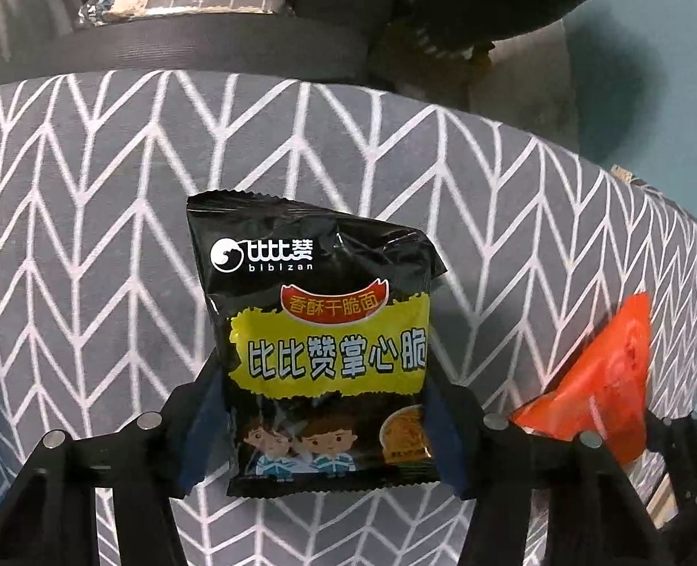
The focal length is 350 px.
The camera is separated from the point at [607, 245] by 15.0 cm.
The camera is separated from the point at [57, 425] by 10.7 cm.
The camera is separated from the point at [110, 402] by 11.1 cm.
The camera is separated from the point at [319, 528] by 13.9 cm.
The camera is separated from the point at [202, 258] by 9.8 cm.
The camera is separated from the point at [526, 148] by 13.1 cm.
